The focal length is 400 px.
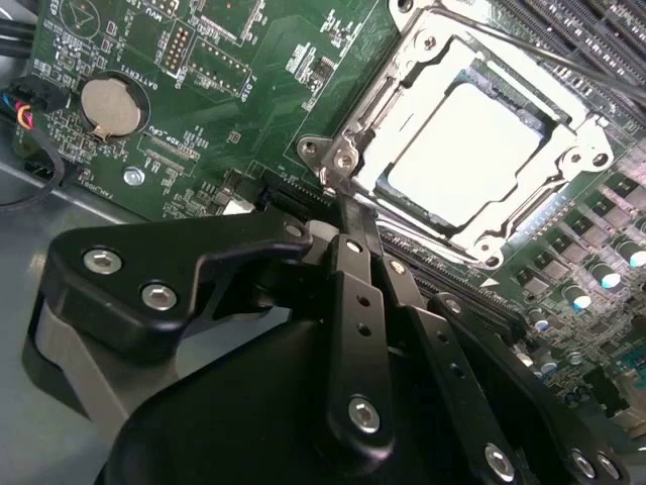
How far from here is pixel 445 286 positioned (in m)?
0.185

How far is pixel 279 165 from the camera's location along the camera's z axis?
15.5cm

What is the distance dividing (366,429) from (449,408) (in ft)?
0.065

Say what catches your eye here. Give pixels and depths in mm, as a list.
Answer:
- green motherboard [203,91]: 141 mm
- cpu [467,152]: 143 mm
- metal-framed socket [566,162]: 146 mm

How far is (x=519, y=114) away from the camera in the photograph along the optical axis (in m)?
0.140

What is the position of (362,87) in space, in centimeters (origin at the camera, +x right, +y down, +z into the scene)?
(1.4, -5.3, 13.9)

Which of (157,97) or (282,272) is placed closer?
(282,272)

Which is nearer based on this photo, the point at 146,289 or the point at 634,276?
the point at 146,289

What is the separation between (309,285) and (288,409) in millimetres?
52

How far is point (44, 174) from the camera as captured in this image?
5.96 inches

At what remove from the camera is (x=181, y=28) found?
0.428ft

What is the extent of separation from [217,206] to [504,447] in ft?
0.430

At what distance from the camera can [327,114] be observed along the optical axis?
145mm

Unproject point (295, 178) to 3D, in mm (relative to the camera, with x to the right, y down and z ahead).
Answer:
(-10, -24, 158)

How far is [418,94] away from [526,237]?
3.26 inches

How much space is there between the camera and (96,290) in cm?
6.7

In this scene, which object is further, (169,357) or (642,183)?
(642,183)

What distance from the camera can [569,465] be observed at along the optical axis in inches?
2.99
